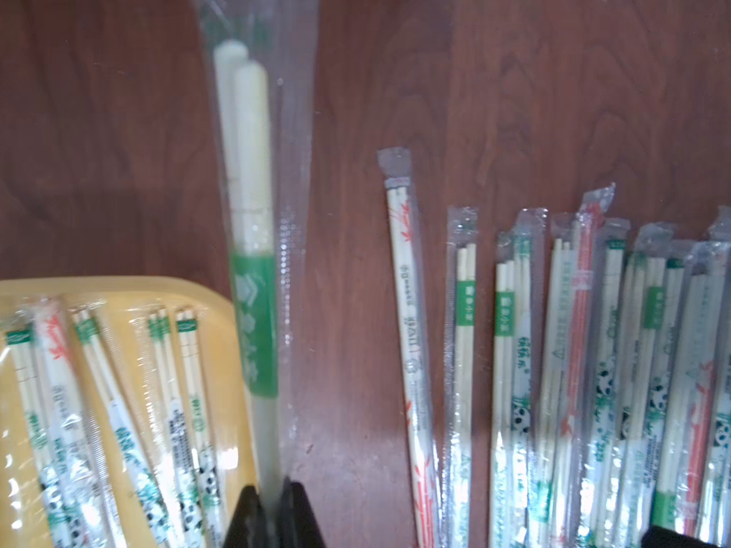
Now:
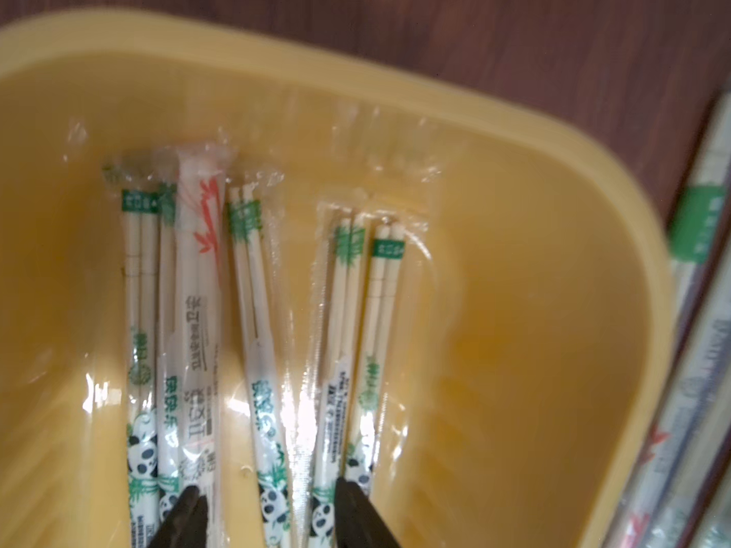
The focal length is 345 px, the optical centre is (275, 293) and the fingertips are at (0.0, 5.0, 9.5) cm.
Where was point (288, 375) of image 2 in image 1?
[141, 420]
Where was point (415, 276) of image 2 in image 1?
[210, 337]
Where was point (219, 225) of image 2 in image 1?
[64, 340]
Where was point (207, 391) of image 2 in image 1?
[81, 442]
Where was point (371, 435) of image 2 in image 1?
[207, 447]
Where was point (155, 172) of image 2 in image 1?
[22, 319]
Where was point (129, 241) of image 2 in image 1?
[15, 361]
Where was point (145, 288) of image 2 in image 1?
[31, 386]
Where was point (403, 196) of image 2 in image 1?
[182, 294]
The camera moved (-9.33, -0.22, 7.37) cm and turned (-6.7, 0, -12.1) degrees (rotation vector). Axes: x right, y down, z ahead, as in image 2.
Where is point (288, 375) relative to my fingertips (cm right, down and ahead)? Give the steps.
Same point in image 1: (141, 420)
Lens distortion: small
With the camera's turn undone = (141, 420) rotated by (6.7, 0, 12.1) degrees = (126, 347)
Parallax in x = 126 - 288 = -162 px
Pixels from centre = 126 - 275 = -149 px
Depth = (focal length * move right - pixels from centre * move ahead) / parallax = (345 * (-9.33) - (-149) * 7.37) / (-162) = (-3218.85 - (-1098.13)) / (-162) = -2120.72 / (-162) = 13.1 cm
Right of the camera ≈ 0.5 cm
Down from the camera ≈ 2.9 cm
Offset = (right, down, depth) - fingertips = (0.5, 2.9, 13.1) - (0.0, 5.0, 9.5) = (0.5, -2.1, 3.6) cm
If I closed now, would that point be between the fingertips? no
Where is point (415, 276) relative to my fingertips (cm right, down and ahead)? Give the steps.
Same point in image 1: (210, 337)
Lens distortion: small
With the camera's turn undone = (210, 337) rotated by (6.7, 0, 12.1) degrees = (207, 282)
Parallax in x = 207 - 415 = -208 px
Pixels from centre = 207 - 275 = -68 px
Depth = (focal length * move right - pixels from centre * move ahead) / parallax = (345 * (-9.33) - (-68) * 7.37) / (-208) = (-3218.85 - (-501.16)) / (-208) = -2717.69 / (-208) = 13.1 cm
Right of the camera = (x - centre x) * depth / focal length = (415 - 275) * 13.1 / 345 = 5.3 cm
Down from the camera = (y - centre y) * depth / focal length = (276 - 293) * 13.1 / 345 = -0.6 cm
Offset = (right, down, depth) - fingertips = (5.3, -0.6, 13.1) - (0.0, 5.0, 9.5) = (5.3, -5.6, 3.6) cm
If I closed now, would that point be between the fingertips? no
